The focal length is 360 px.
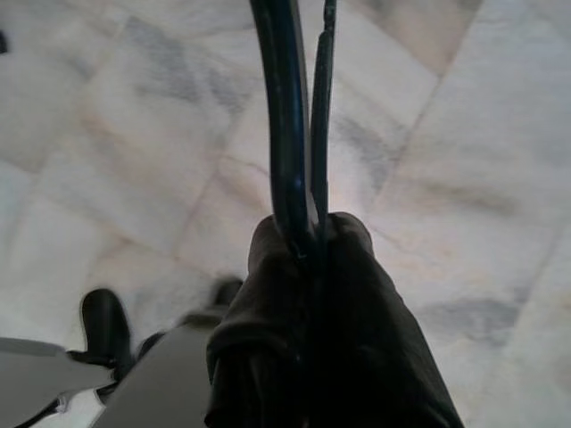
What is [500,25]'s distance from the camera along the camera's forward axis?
67.4 cm

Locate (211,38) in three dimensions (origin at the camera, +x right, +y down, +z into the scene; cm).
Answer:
(-13.6, -31.5, 65.4)

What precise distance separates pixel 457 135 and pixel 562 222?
9.81 inches

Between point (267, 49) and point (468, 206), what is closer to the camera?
point (267, 49)

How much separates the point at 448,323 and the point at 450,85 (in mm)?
432

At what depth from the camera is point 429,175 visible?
645 millimetres

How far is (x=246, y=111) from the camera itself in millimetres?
643

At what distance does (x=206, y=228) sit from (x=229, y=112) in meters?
0.21

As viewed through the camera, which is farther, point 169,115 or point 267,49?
point 169,115

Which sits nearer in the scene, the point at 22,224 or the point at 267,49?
the point at 267,49

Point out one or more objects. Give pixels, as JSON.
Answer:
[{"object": "thin dark hanger", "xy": [290, 117]}]

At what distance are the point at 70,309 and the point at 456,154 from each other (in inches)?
28.66

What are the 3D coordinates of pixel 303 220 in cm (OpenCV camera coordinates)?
(0.3, 0.2, 6.4)

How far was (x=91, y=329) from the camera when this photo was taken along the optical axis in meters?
0.59

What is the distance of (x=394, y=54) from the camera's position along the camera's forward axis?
0.66 meters

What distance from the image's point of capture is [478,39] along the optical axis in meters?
0.67

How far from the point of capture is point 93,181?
626mm

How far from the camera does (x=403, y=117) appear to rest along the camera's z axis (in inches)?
25.63
